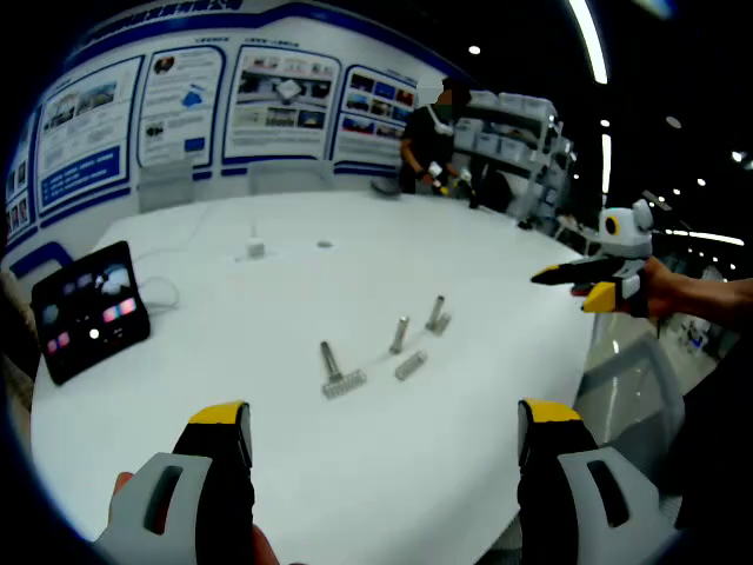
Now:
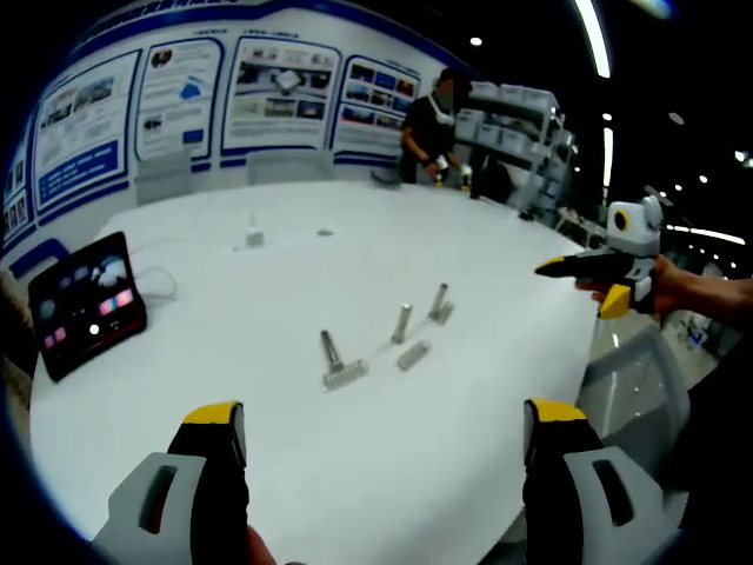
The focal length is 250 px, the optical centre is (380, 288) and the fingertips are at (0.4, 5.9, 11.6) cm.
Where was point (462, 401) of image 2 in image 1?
[459, 409]
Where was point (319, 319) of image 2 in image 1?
[319, 330]
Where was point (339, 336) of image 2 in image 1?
[338, 347]
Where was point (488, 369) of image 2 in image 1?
[485, 376]
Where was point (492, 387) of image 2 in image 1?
[489, 394]
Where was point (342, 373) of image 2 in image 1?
[341, 383]
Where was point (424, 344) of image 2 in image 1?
[420, 355]
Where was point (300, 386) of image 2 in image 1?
[300, 394]
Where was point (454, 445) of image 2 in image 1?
[451, 450]
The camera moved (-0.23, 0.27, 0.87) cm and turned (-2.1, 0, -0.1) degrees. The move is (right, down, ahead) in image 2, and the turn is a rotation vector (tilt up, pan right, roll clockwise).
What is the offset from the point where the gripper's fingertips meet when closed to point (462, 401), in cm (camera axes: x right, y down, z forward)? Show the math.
Match in image 1: (459, 409)
Lens distortion: too large to triangulate
Depth by eye ≈ 25.5 cm
Right of the camera ≈ 9.4 cm
Down from the camera ≈ 13.0 cm
From the fingertips = (right, down, depth) − fingertips = (9.4, 13.0, 25.5) − (0.4, 5.9, 11.6) = (9.0, 7.1, 13.9) cm
Would the fingertips close on that exact spot? no
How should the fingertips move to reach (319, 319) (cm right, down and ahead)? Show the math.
Match in image 1: (319, 330)
Lens distortion: small
Corrected for the turn = (319, 330) rotated by (2.1, 0, 0.1) degrees = (319, 321)
Shift in y = 321 − 319 = 2 px, too small to triangulate
Depth by eye ≈ 32.9 cm
Right of the camera ≈ -8.3 cm
Down from the camera ≈ 4.2 cm
From the fingertips = (right, down, depth) − fingertips = (-8.3, 4.2, 32.9) − (0.4, 5.9, 11.6) = (-8.7, -1.7, 21.3) cm
Would the fingertips close on that exact spot? no
